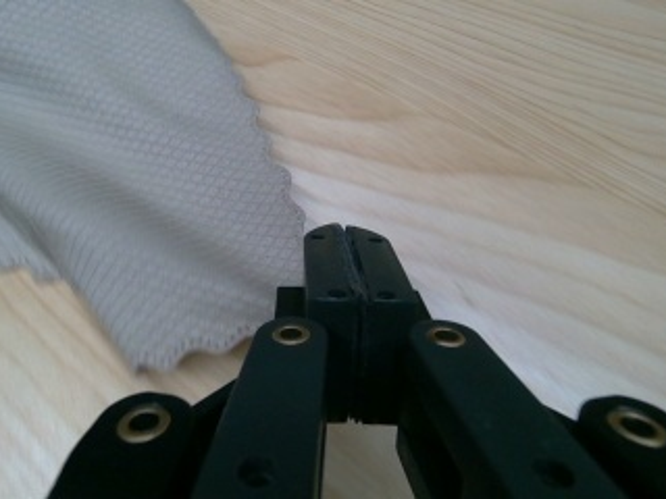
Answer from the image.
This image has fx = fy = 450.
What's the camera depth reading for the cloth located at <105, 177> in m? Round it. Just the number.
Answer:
0.12
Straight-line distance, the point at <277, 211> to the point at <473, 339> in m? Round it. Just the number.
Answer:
0.06
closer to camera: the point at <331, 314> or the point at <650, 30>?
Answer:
point at <331, 314>
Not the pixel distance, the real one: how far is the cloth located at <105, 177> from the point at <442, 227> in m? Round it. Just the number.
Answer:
0.10
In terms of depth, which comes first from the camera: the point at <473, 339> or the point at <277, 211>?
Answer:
point at <473, 339>
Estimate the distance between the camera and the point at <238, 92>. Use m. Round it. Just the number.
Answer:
0.15
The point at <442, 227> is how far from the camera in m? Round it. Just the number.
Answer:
0.13
